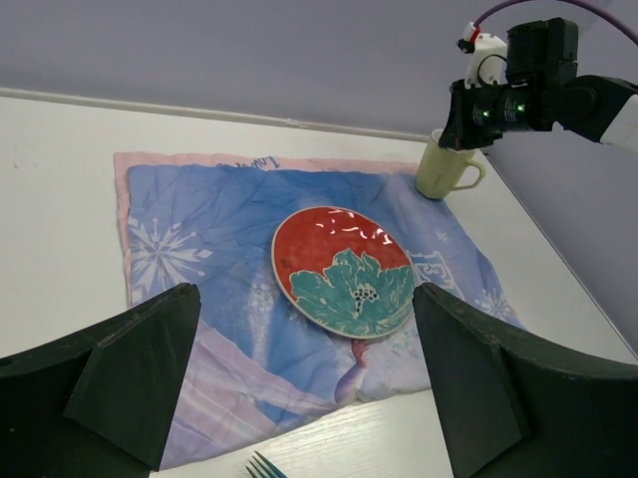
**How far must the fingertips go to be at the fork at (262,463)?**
That's about 302 millimeters.

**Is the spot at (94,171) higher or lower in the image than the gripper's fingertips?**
In the image, the spot at (94,171) appears higher than the gripper's fingertips.

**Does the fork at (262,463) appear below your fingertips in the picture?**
Yes.

